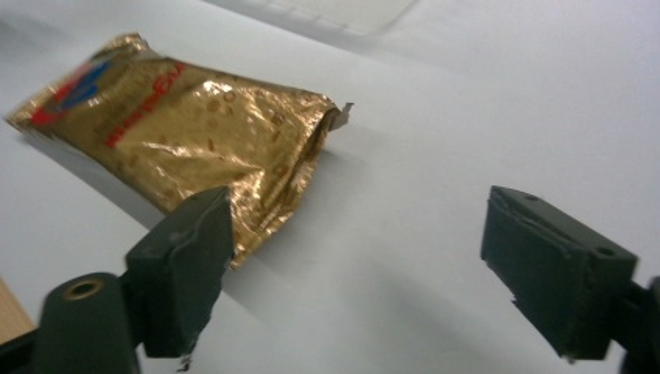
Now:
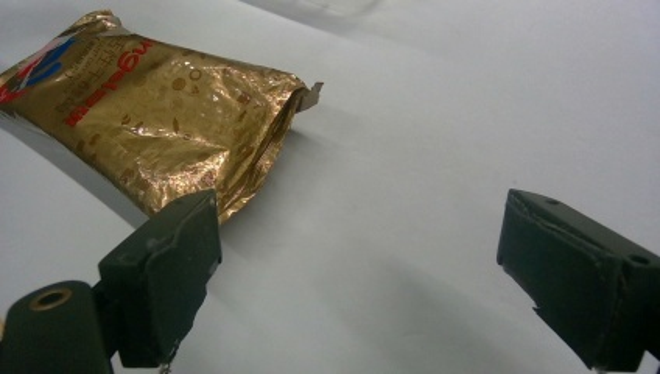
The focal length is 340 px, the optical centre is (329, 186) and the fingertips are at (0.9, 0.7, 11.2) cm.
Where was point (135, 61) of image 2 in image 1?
[169, 84]
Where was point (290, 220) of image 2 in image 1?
[323, 238]
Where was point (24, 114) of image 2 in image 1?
[62, 136]
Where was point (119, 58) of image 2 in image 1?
[154, 81]
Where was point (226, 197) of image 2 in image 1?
[263, 216]
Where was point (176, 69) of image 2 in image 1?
[210, 91]
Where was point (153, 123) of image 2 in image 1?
[189, 144]
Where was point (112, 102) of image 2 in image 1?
[149, 123]
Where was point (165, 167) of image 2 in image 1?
[204, 187]
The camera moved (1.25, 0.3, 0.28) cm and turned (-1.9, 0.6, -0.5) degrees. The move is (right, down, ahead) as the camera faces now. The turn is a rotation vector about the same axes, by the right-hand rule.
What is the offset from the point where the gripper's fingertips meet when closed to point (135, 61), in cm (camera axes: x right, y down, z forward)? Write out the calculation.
Match in image 1: (169, 84)
Lens distortion: small
With the camera's turn undone = (169, 84) rotated by (1.9, -0.6, 0.5) degrees = (164, 70)
Parallax in x = 164 - 135 = 29 px
Pixels from centre = 164 - 329 = -165 px
Depth = (focal length × move right - pixels from centre × move ahead) / parallax = (340 × 1.25 - (-165) × 0.28) / 29 = (425 - (-46.2)) / 29 = 471.2 / 29 = 16.2 cm
Right of the camera ≈ -9.4 cm
Down from the camera ≈ -6.0 cm
Offset = (right, down, depth) - fingertips = (-9.4, -6.0, 16.2) - (0.9, 0.7, 11.2) = (-10.3, -6.7, 5.0) cm
Would closing now pinch that exact spot? no
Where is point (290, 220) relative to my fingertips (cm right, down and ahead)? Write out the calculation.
Match in image 1: (323, 238)
Lens distortion: small
With the camera's turn undone = (323, 238) rotated by (1.9, -0.6, 0.5) degrees = (319, 226)
Parallax in x = 319 - 290 = 29 px
Pixels from centre = 319 - 329 = -10 px
Depth = (focal length × move right - pixels from centre × move ahead) / parallax = (340 × 1.25 - (-10) × 0.28) / 29 = (425 - (-2.8)) / 29 = 427.8 / 29 = 14.8 cm
Right of the camera = (x - centre x) × depth / focal length = (290 - 329) × 14.8 / 340 = -1.7 cm
Down from the camera = (y - centre y) × depth / focal length = (220 - 186) × 14.8 / 340 = 1.5 cm
Offset = (right, down, depth) - fingertips = (-1.7, 1.5, 14.8) - (0.9, 0.7, 11.2) = (-2.6, 0.8, 3.6) cm
Would closing now pinch that exact spot? no
